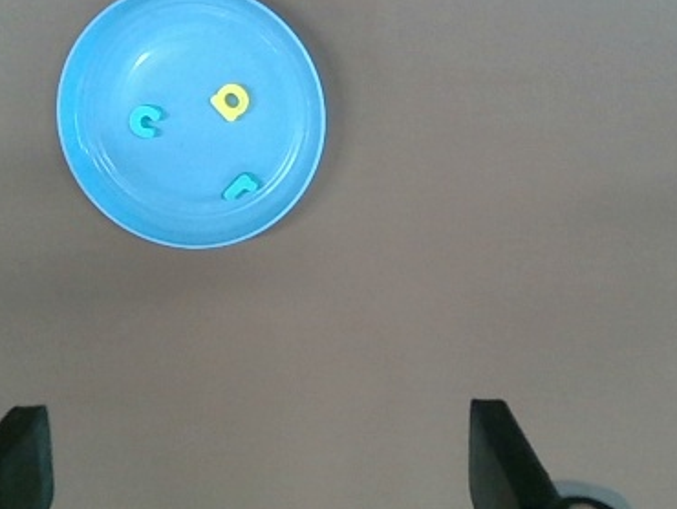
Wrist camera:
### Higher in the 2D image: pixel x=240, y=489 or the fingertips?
The fingertips are higher in the 2D image.

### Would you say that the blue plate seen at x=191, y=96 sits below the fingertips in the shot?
No.

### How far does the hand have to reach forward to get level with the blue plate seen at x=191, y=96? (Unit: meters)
The blue plate seen at x=191, y=96: 0.378 meters.

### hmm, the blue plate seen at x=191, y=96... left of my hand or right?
Easy: left.

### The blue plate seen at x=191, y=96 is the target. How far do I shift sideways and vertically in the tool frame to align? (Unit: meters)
It's 0.079 meters to the left and 0.071 meters up.

